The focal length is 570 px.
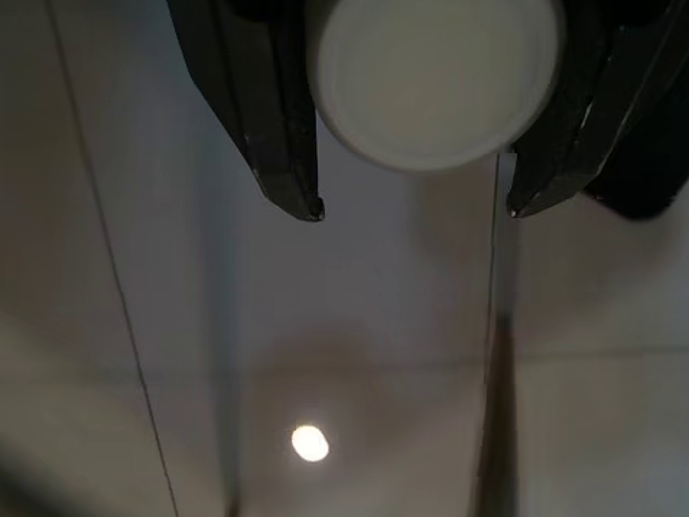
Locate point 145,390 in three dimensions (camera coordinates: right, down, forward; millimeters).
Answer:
(-332, 222, 956)

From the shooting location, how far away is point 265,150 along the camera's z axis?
0.279 ft

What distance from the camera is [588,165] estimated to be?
0.282 feet

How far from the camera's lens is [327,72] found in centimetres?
6.3

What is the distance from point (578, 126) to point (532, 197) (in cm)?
1.5

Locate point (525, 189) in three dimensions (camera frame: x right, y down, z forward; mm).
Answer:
(30, -11, 94)

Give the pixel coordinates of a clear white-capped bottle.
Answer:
(435, 46)

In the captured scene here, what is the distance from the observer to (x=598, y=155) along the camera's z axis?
8.4cm

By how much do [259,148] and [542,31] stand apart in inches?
1.63

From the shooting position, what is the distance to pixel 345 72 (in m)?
0.08

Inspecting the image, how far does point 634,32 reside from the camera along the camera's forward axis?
68 millimetres

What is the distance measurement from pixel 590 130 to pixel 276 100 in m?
0.04

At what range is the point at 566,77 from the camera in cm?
8.0

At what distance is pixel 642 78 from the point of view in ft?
0.24

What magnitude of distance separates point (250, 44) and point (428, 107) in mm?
25
